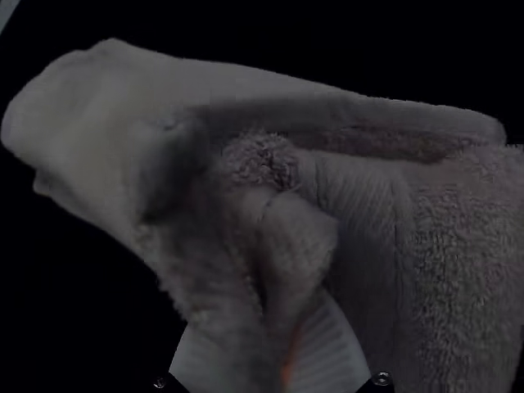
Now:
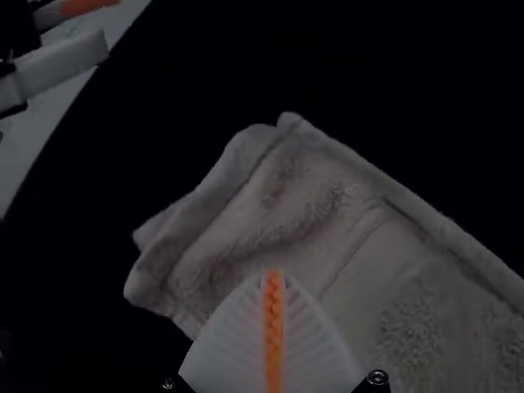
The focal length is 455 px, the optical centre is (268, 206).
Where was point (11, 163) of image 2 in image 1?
out of view
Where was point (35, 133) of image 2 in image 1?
out of view
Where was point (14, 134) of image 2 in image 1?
out of view
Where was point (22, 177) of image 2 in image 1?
out of view
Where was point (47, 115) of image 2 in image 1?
out of view
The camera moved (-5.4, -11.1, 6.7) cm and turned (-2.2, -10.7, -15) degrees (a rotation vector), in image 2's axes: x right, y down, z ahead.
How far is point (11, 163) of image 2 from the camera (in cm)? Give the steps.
Match in image 1: out of view, so can't triangulate
Depth by eye ≈ 49.1 cm
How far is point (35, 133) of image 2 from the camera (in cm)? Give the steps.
Match in image 1: out of view, so can't triangulate
Depth by eye ≈ 48.5 cm
